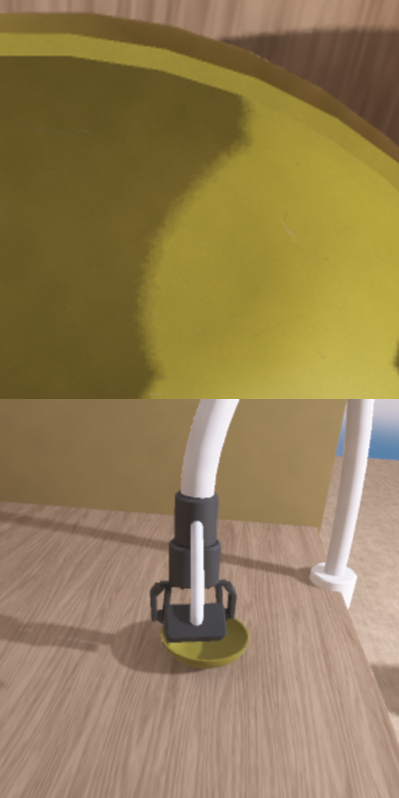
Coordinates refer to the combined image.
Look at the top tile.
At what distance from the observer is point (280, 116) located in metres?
0.143

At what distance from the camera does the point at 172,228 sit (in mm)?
171

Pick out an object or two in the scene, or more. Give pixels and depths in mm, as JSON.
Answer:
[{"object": "bowl", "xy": [95, 284], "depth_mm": 182}]

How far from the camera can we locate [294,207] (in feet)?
0.539

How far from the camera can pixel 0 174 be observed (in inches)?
6.55

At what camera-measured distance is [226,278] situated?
0.178 meters
